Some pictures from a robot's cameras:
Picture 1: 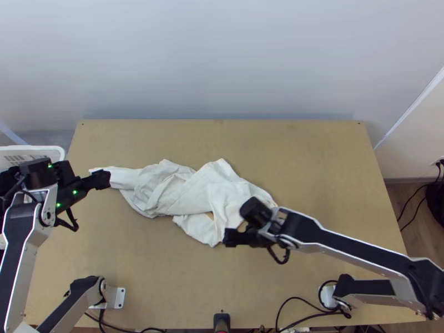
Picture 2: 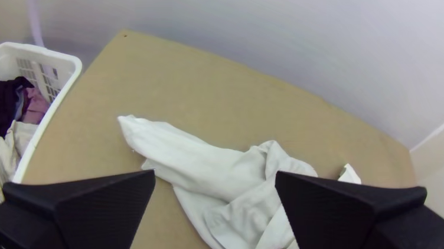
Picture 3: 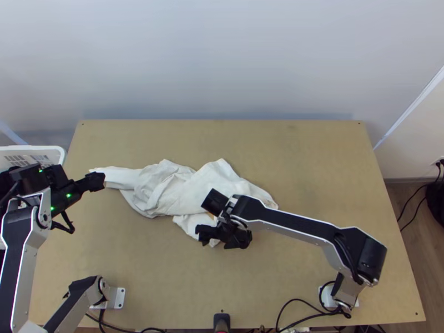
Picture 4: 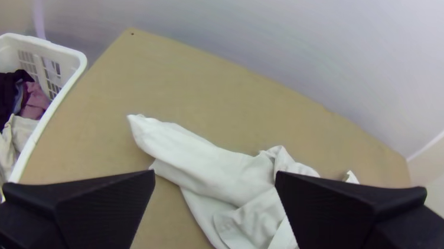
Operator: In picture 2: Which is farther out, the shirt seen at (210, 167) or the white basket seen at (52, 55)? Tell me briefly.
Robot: Looks like the white basket.
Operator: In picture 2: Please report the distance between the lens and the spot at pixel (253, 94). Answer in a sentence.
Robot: It's 45.2 centimeters away.
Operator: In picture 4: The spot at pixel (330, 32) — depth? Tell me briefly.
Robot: 44.4 centimeters from the camera.
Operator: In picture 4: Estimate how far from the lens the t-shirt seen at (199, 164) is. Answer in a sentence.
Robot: That's 25.9 centimeters.
